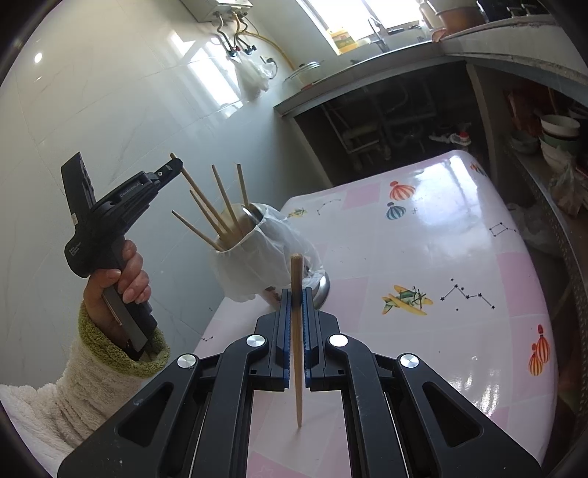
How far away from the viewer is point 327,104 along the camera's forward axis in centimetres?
136.2

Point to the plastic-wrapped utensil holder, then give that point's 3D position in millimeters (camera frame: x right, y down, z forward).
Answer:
[253, 257], at (-58, 19, 273)

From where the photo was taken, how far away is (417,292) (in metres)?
0.27

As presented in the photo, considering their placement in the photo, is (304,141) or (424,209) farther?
(304,141)

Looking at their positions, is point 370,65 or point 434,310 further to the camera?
point 370,65

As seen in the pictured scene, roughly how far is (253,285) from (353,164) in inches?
62.95

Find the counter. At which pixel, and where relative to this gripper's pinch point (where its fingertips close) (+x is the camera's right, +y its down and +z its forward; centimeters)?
(441,257), offset (20.4, -1.3, 15.5)

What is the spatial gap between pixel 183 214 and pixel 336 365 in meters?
0.75

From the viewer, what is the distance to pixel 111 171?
1.579 feet

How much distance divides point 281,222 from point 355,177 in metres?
1.52

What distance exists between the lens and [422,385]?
52mm

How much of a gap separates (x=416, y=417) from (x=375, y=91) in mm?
1278

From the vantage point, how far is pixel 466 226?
0.949 ft

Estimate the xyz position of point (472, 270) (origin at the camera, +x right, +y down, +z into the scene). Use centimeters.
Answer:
(23.1, 3.8, 23.7)

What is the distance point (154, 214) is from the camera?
60.0cm

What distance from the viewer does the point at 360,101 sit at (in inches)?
48.33

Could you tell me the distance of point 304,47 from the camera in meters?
1.16

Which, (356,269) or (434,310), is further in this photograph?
(356,269)

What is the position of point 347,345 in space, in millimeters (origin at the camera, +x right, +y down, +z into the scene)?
(17, 38, 75)
